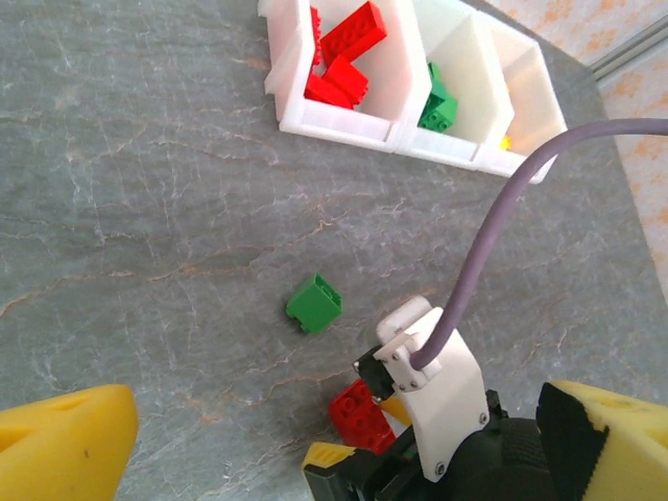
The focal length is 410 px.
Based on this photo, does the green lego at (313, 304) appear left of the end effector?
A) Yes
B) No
A
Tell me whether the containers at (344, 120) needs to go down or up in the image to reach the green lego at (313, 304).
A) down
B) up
A
